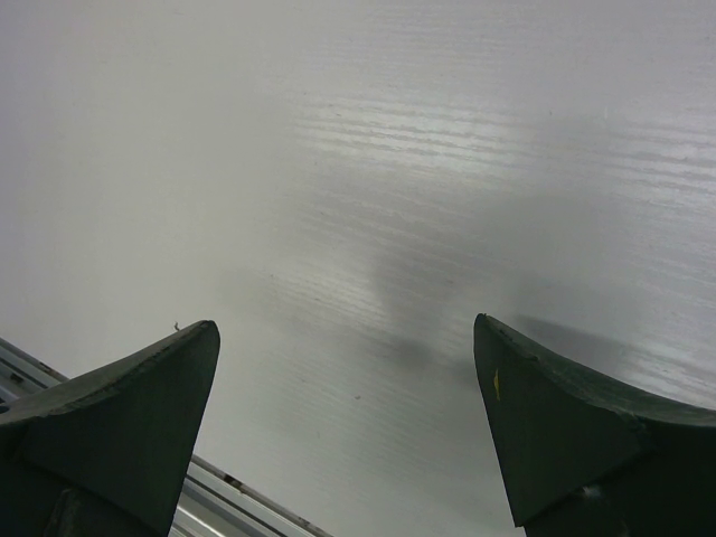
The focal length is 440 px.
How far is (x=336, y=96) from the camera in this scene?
0.610ft

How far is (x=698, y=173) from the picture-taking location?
133mm

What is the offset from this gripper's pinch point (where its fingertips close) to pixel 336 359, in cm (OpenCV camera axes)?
(-0.6, 2.1, 5.4)

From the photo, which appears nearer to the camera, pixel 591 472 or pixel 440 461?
pixel 591 472

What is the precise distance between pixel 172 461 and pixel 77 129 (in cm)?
24.4

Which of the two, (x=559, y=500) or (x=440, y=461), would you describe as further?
(x=440, y=461)

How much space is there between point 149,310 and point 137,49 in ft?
0.476

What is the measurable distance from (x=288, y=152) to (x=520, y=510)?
163 millimetres

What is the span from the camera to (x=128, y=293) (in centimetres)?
26.6

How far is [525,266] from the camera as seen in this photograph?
0.524 feet

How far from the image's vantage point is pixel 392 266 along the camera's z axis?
18.4 cm

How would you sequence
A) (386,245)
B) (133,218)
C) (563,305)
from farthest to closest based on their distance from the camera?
(133,218), (386,245), (563,305)

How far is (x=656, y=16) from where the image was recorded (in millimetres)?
133

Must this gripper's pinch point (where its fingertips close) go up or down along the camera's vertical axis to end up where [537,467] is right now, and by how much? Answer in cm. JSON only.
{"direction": "down", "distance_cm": 2.4}

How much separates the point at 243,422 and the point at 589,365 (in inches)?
6.73

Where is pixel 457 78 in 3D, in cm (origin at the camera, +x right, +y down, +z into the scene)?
(3.6, -7.1, 16.2)

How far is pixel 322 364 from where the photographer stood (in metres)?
0.206

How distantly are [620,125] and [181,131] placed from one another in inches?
7.86

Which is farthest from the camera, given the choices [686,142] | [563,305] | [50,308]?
[50,308]

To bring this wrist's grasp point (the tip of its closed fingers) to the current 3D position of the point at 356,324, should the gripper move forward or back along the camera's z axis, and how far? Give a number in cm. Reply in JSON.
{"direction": "forward", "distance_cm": 4.6}

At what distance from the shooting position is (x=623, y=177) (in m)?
0.142

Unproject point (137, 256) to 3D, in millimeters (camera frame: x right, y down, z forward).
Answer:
(-131, -9, 258)

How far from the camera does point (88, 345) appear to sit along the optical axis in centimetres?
29.2

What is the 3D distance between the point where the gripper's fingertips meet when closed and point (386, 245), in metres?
0.049

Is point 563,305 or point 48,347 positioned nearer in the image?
point 563,305

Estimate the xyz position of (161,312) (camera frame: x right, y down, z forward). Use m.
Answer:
(-0.115, 0.024, 0.254)

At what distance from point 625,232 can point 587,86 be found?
49mm
